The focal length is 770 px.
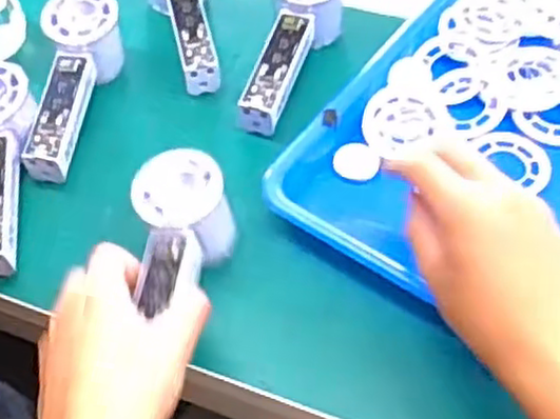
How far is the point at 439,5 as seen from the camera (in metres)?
0.615

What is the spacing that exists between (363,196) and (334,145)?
1.74 inches

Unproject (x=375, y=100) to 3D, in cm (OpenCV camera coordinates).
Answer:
(6.9, -7.9, 56.2)

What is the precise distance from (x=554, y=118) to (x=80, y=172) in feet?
1.129

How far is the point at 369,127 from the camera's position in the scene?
1.810 ft

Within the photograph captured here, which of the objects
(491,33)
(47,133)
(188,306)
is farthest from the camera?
(491,33)

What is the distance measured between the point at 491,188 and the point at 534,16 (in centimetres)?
27.5

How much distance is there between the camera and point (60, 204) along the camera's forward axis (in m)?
0.544

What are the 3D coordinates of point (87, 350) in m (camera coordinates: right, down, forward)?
(-0.094, 0.069, 0.372)

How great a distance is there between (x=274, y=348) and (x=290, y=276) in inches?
2.03

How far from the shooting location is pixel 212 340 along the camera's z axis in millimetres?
480

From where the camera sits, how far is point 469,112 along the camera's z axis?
0.561 m

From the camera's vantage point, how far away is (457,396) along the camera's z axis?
45.2 centimetres

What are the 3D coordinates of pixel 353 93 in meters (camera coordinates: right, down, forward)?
(0.054, -0.085, 0.566)

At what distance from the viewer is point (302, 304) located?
49.9cm

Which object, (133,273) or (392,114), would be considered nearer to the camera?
(133,273)

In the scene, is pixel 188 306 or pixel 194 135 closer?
pixel 188 306

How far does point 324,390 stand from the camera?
466 millimetres

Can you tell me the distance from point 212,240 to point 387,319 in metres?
0.122

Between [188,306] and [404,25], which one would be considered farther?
[404,25]

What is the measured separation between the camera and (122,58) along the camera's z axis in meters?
0.620

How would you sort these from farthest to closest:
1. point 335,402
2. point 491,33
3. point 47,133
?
point 491,33 > point 47,133 > point 335,402

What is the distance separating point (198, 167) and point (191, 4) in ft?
0.595
